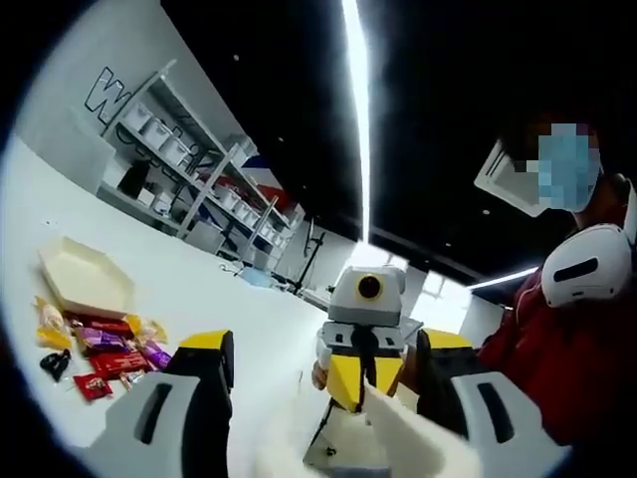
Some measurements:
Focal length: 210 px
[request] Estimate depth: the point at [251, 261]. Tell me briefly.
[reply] About 3.66 m from the camera.
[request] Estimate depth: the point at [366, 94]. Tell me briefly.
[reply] About 1.52 m from the camera.
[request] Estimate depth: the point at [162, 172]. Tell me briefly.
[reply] About 2.06 m from the camera.
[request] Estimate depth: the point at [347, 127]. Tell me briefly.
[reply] About 2.45 m from the camera.
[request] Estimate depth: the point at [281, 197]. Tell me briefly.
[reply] About 4.62 m from the camera.
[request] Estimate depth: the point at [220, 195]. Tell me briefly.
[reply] About 2.67 m from the camera.
